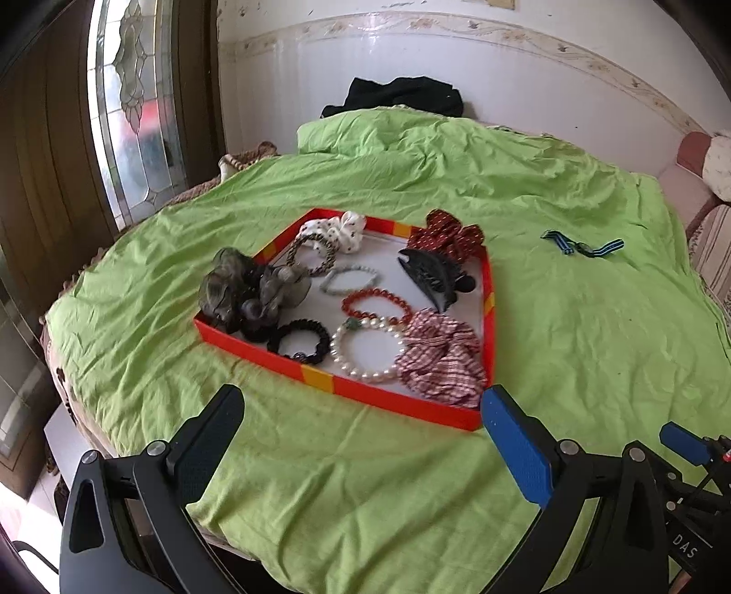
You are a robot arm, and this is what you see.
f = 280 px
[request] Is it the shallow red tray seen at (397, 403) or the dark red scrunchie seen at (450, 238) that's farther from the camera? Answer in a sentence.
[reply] Of the pair the shallow red tray seen at (397, 403) and the dark red scrunchie seen at (450, 238), the one farther out is the dark red scrunchie.
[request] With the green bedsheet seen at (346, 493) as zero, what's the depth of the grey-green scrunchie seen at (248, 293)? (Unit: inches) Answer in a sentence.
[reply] Relative to the camera, the grey-green scrunchie seen at (248, 293) is deeper than the green bedsheet seen at (346, 493) by 3.4 inches.
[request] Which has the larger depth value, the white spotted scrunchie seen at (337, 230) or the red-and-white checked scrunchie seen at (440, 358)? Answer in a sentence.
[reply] For the white spotted scrunchie seen at (337, 230) versus the red-and-white checked scrunchie seen at (440, 358), the deeper object is the white spotted scrunchie.
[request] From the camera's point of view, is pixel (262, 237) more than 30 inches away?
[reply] No
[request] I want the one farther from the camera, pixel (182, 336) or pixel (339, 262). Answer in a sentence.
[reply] Of pixel (182, 336) and pixel (339, 262), the one with the larger depth is pixel (339, 262).
